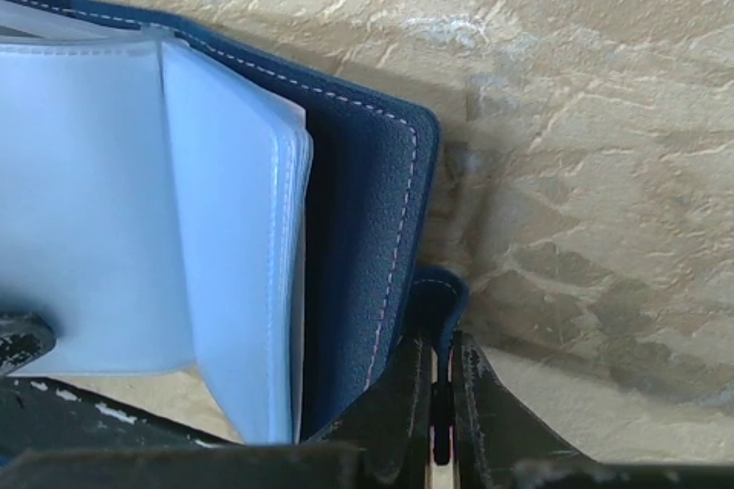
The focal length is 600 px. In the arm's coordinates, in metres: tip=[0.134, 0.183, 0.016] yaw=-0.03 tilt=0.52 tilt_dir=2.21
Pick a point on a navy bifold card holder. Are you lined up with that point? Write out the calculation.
Navy bifold card holder: at (181, 194)
Where the gripper would land: (455, 328)
Gap right in the image ~ -0.059 m
Gap up in the image ~ 0.037 m
Image right, in the arm's axes = (cos(yaw), sin(yaw)) = (cos(-0.03), sin(-0.03)) = (1.000, -0.030)
Image up, in the arm's axes = (-sin(yaw), cos(yaw)) = (0.030, 1.000)
Move = gap right * image right + gap up * image up = -0.059 * (1.000, -0.030) + 0.037 * (0.030, 1.000) = (-0.058, 0.039) m
New position = tip + move = (0.134, 0.183) + (-0.058, 0.039) = (0.076, 0.222) m
Distance to move = sqrt((-0.058)**2 + 0.039**2) = 0.070 m
Lined up (within 0.02 m)? 0.070 >= 0.02, so no
